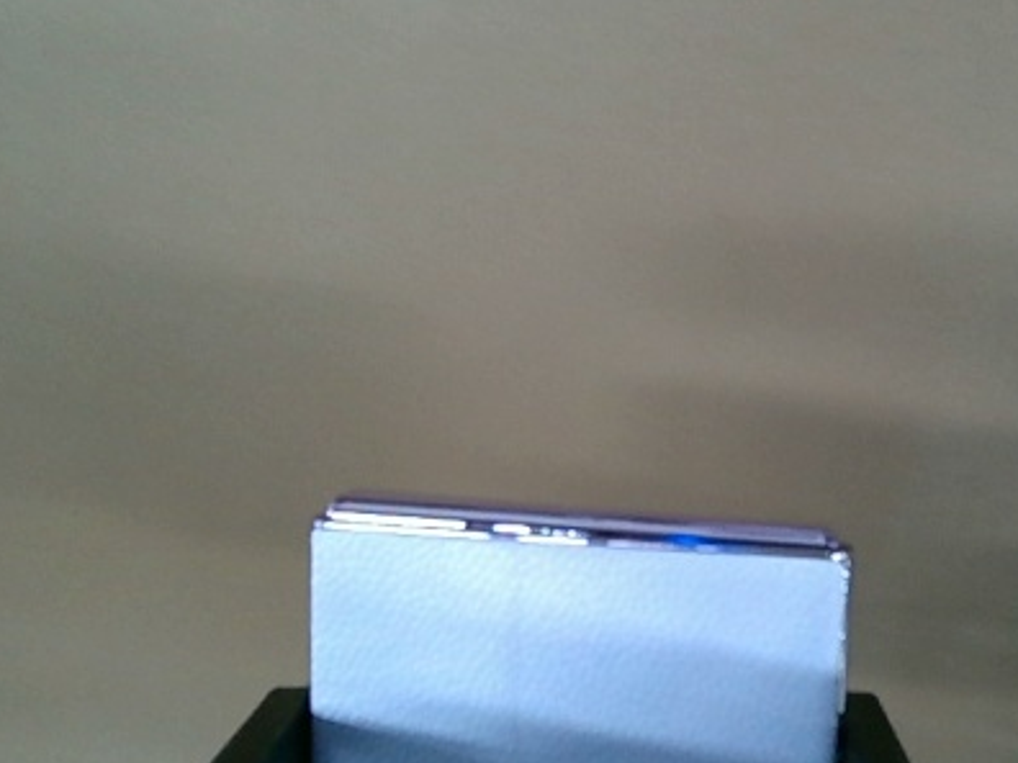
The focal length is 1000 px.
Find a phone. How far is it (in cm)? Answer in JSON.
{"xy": [577, 710], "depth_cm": 13.3}
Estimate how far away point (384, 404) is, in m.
0.334
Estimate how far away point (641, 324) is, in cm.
32.3
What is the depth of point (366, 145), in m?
0.310
